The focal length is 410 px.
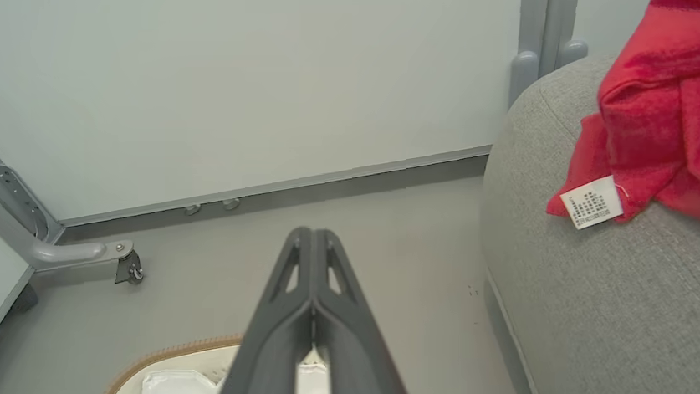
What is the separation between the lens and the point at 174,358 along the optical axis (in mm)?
456

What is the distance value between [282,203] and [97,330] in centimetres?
44.5

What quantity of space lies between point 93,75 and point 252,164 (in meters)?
0.307

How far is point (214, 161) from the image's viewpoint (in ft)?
2.519

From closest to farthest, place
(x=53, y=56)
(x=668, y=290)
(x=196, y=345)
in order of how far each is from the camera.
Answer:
(x=668, y=290)
(x=196, y=345)
(x=53, y=56)

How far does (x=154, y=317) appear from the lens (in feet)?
2.282

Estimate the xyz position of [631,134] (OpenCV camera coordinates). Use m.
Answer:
(0.158, -0.035, 0.251)

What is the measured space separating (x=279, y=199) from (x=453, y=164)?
37.2 cm

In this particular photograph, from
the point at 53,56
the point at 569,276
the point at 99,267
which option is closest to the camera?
the point at 569,276

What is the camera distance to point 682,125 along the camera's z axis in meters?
0.244

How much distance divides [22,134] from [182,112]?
0.332m

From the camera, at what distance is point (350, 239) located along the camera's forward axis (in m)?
0.760

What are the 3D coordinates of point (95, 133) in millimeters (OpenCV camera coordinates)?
(-474, -122, 723)

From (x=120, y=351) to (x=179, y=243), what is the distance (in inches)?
10.44

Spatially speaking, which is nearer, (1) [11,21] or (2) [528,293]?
(2) [528,293]

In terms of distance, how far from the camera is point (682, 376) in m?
0.213

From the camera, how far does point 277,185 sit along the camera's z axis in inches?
31.81

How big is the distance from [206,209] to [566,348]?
0.791m

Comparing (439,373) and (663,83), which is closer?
(663,83)

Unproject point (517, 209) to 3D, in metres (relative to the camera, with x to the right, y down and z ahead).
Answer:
(0.150, 0.012, 0.388)

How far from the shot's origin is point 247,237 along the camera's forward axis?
32.27 inches

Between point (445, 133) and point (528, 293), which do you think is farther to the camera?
point (445, 133)

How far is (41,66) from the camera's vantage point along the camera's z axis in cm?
64.5
